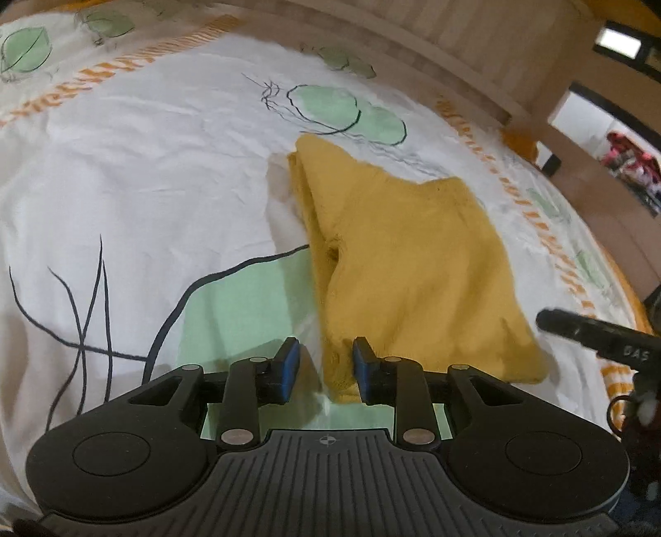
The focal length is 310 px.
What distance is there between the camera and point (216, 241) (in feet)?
0.57

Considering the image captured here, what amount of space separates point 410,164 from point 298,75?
36.7cm

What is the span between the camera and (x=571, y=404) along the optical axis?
0.20 m

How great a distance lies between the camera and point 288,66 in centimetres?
57.5

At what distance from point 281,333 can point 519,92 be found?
157.0cm

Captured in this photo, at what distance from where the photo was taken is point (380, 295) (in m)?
0.17

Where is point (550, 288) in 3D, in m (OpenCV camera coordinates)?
(0.294, 0.014, 0.326)

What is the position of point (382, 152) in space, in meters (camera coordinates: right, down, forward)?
(0.073, -0.165, 0.376)

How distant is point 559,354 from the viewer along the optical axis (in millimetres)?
235

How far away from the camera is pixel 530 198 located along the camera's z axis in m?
0.65

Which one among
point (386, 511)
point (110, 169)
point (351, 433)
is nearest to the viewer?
point (386, 511)

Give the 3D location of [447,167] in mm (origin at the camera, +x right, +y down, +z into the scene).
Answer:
(198, -181, 455)

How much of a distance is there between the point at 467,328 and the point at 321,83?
0.58 meters

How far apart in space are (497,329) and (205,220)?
0.21 metres

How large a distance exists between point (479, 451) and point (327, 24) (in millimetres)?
1303

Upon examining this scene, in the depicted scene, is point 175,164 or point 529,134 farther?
point 529,134

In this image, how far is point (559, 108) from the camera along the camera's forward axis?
3.041 feet

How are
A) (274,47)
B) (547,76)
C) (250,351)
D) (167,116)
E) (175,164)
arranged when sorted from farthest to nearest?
(547,76), (274,47), (167,116), (175,164), (250,351)

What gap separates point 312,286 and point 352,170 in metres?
0.09

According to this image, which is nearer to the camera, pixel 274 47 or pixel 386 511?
pixel 386 511

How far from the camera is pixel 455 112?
88.4 cm

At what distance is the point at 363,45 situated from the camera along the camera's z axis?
3.106 ft

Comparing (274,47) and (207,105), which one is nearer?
(207,105)
